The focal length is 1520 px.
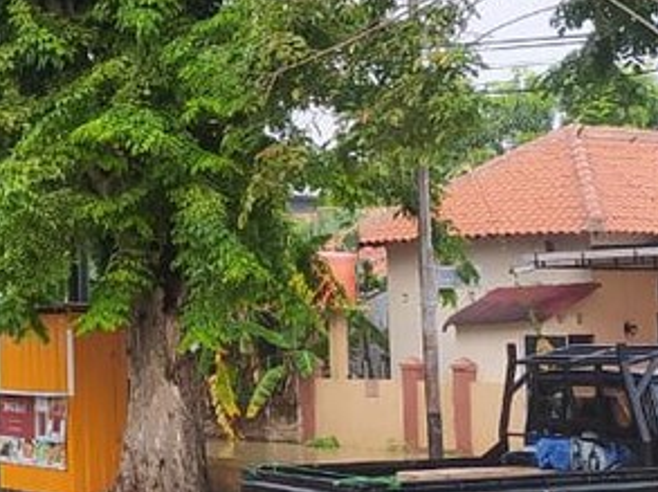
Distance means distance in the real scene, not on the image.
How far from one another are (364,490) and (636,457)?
2.38 m

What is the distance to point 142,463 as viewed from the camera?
53.5 feet

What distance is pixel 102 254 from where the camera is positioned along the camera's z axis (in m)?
16.2

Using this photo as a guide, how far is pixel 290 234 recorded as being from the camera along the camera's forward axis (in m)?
15.6

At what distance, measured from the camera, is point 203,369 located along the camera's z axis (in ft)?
52.9

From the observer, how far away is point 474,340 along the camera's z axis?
24981mm

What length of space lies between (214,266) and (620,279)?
1071cm

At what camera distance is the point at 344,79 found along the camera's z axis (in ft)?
40.5

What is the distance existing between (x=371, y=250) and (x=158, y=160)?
1575 cm

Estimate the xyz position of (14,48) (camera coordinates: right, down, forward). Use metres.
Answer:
(-3.13, -1.97, 14.95)

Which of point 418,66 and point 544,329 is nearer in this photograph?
point 418,66

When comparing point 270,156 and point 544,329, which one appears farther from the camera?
point 544,329

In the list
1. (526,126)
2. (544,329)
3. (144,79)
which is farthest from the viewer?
(526,126)

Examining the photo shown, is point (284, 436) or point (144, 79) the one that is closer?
point (144, 79)

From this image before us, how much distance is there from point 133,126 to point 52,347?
4467mm

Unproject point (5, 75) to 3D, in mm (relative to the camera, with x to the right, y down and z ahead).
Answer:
(-3286, -1731, 15258)

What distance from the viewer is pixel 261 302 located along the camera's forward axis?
1589 centimetres

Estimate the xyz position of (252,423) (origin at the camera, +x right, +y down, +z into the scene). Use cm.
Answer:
(-130, 300, 2603)

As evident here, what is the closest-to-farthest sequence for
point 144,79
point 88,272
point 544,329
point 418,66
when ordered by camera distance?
1. point 418,66
2. point 144,79
3. point 88,272
4. point 544,329

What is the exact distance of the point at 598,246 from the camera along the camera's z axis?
900 inches

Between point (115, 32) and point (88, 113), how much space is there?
106cm

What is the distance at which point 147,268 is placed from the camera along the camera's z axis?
51.3ft

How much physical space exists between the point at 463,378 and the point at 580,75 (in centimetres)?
761
